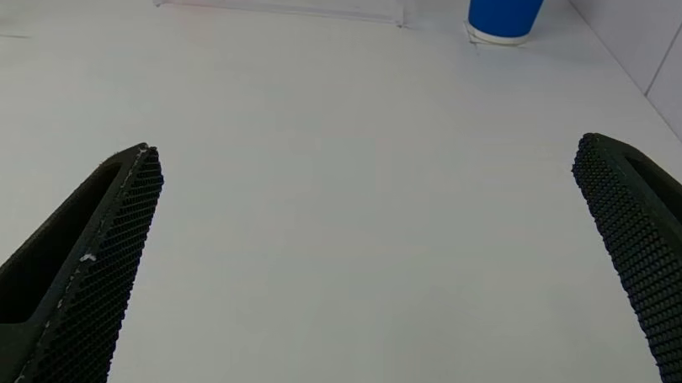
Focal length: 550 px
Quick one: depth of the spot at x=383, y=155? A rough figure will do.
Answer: ~0.36m
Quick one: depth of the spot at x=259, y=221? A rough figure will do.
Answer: ~0.30m
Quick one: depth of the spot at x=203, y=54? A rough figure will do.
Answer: ~0.44m
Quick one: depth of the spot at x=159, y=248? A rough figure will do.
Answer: ~0.28m
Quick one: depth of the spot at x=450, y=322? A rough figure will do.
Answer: ~0.26m
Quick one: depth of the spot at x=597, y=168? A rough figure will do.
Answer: ~0.12m
